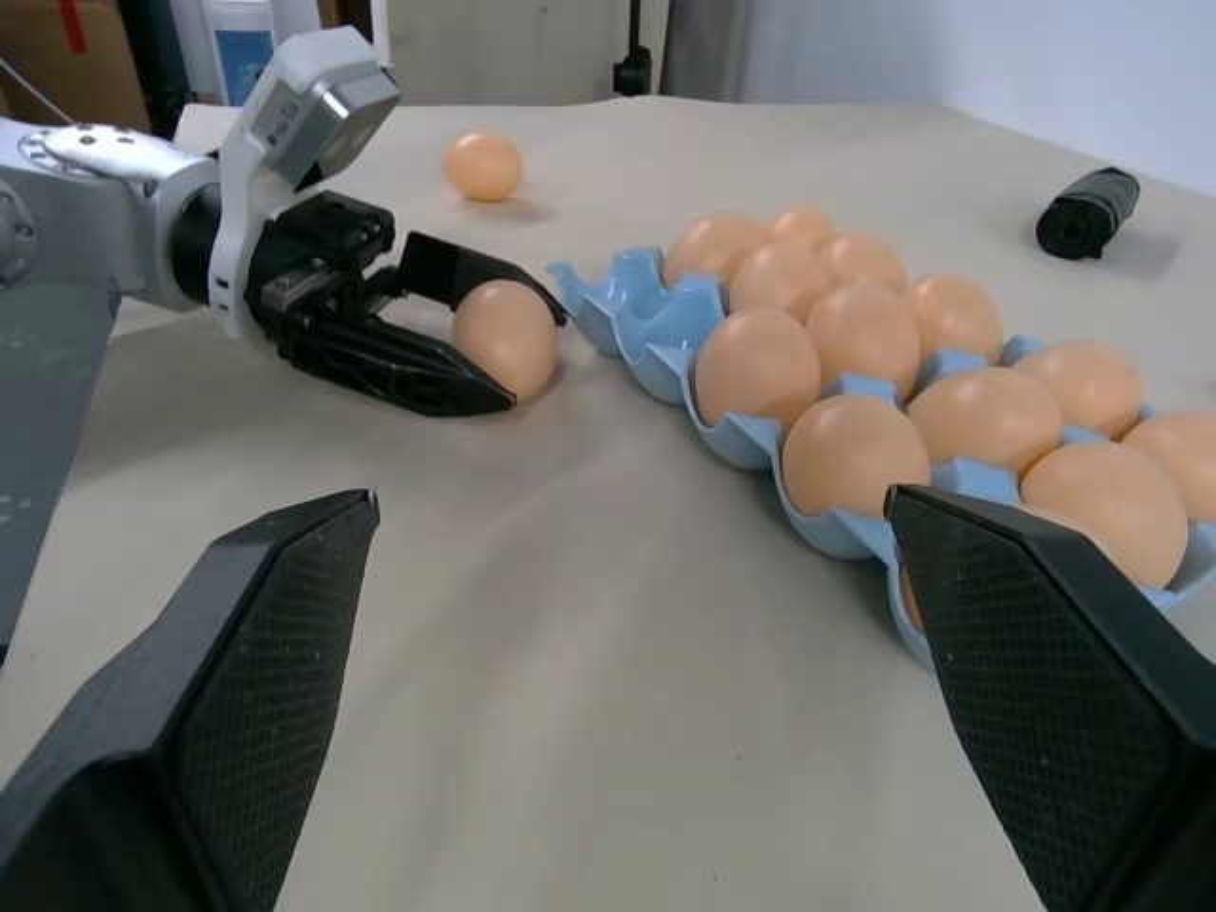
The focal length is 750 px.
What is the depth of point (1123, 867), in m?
0.06
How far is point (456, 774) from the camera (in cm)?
16.9
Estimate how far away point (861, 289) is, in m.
0.27
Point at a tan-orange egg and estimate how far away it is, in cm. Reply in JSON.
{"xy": [757, 365], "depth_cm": 23.8}
